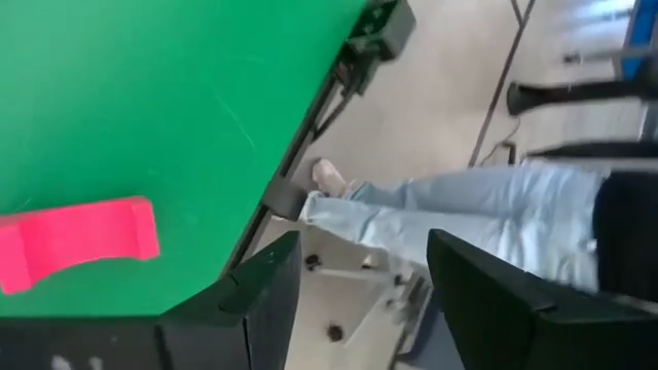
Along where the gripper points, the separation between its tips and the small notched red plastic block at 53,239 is 4.1 cm.
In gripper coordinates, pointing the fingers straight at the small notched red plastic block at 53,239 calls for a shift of 14.1 cm to the left and 2.1 cm down.
